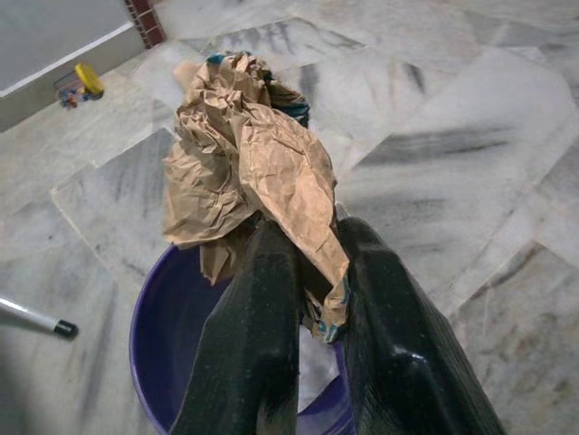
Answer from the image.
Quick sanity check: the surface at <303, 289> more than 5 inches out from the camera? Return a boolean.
false

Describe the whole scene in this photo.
A black two-fingered gripper holds crumpled brown paper above a round blue-purple container on a pale, grey-streaked marble floor. A pen or marker with a black tip lies at the left, and a small yellow object with some colourful bits sits near the wall in the upper left.

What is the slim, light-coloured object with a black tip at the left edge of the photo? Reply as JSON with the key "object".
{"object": "pen or marker"}

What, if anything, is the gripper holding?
The gripper is holding a crumpled piece of brown paper between its black fingers.

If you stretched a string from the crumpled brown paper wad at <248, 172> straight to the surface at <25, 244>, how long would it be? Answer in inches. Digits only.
39.1

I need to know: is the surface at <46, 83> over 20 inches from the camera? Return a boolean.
true

